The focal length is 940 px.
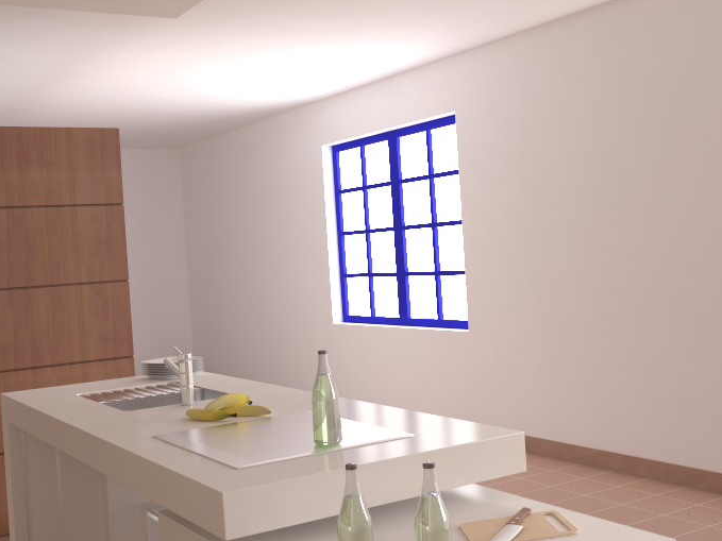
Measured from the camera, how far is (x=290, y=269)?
8.13 meters

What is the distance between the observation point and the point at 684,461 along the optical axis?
15.6 ft

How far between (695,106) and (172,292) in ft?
21.7

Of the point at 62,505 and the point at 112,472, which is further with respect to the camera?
the point at 62,505

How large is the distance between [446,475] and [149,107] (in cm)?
568

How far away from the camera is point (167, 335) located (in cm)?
997

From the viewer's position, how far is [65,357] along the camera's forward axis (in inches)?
186

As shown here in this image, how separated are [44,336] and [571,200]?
292cm

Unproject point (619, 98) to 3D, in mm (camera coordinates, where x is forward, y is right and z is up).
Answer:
(4964, 1351, 902)

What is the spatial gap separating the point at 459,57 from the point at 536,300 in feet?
5.40

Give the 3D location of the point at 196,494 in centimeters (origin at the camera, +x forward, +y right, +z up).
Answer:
(204, -36, -49)

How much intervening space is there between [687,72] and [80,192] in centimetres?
307

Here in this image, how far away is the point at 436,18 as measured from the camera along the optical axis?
5.07 m

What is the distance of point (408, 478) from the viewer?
7.13ft

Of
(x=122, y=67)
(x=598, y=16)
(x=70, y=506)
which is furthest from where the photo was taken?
(x=122, y=67)

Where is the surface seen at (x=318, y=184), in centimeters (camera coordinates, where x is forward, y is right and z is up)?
(764, -35, 70)

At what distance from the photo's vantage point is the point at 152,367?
153 inches

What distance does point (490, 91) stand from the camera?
19.1 feet

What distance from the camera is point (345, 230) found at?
7660mm

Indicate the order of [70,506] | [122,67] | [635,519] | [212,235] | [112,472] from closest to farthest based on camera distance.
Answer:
[112,472] < [70,506] < [635,519] < [122,67] < [212,235]

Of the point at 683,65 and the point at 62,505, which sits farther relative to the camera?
the point at 683,65

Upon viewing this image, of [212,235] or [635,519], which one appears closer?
[635,519]

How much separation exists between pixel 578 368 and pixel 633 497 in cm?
92
